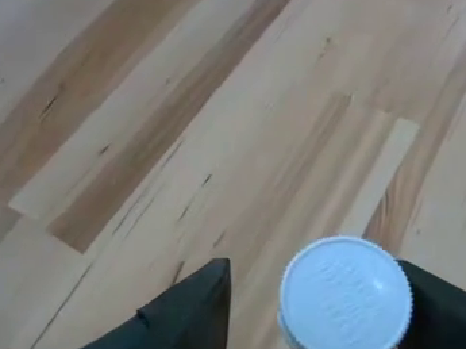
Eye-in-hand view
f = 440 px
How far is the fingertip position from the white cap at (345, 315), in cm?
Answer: Roughly 2.7 centimeters.
